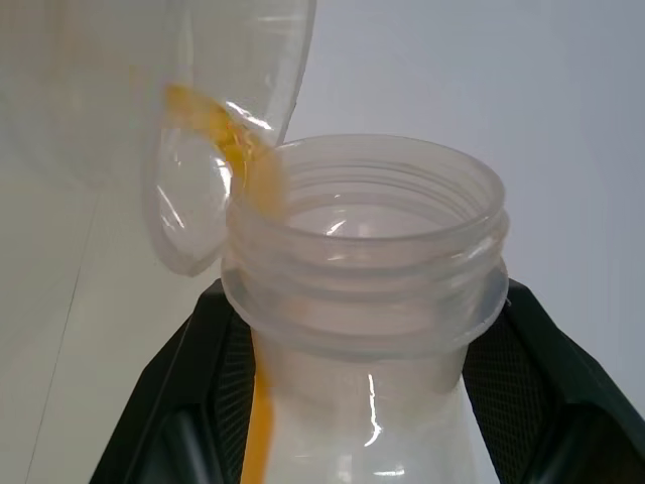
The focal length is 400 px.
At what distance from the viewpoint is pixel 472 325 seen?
73 mm

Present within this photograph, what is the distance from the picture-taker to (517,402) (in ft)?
0.222

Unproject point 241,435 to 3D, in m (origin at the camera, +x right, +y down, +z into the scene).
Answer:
(-0.014, 0.037, 0.075)

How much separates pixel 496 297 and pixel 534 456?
1.05 inches

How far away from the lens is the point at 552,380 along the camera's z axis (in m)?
0.061

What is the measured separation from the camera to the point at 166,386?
2.37 inches

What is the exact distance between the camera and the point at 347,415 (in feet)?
0.290

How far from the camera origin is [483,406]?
0.251 ft

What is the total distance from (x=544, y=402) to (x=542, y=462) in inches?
0.41

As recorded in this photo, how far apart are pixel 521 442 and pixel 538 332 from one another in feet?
0.062

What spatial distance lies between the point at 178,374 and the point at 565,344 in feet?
0.209

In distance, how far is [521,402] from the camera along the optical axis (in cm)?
6.7

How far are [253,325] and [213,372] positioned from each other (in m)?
0.012

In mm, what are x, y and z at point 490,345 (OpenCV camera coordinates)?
(32, 19, 74)

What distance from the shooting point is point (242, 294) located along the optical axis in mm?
74

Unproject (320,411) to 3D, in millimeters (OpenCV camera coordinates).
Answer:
(1, 38, 88)

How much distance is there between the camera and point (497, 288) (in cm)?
7.6
